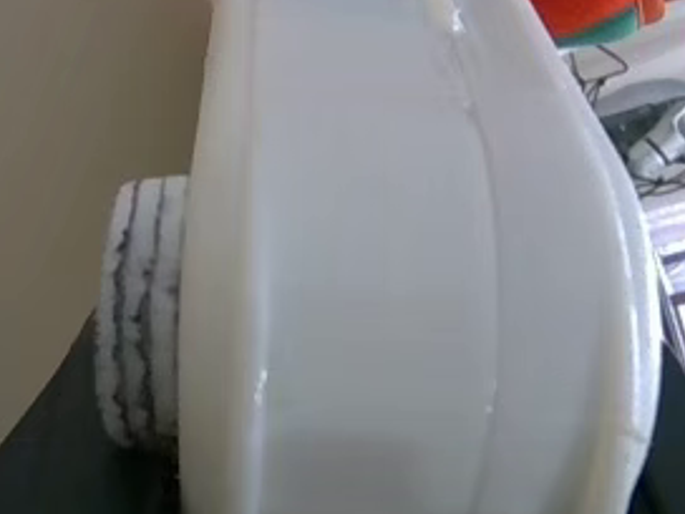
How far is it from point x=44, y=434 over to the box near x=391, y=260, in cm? 2.7 cm.
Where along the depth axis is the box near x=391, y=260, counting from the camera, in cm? 6.1 cm.
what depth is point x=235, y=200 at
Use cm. 6.2 cm.
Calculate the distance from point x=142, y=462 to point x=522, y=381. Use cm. 2.5 cm.
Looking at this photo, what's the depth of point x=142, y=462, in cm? 6.5 cm.
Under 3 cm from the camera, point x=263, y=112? No.
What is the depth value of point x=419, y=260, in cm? 6.1 cm.
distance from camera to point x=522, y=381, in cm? 5.9 cm.
